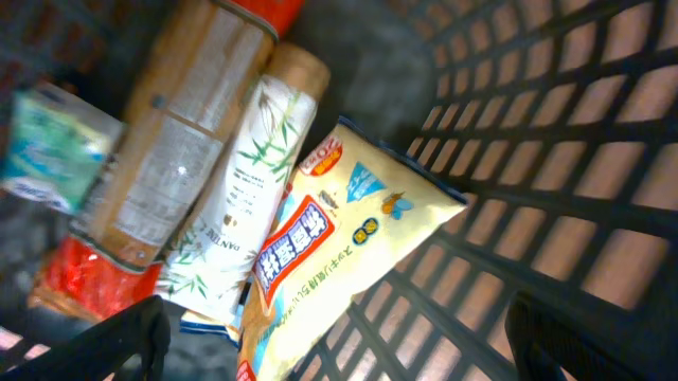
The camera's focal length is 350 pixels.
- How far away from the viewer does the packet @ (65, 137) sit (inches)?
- 8.2 inches
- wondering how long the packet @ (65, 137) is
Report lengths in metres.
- 0.073 metres
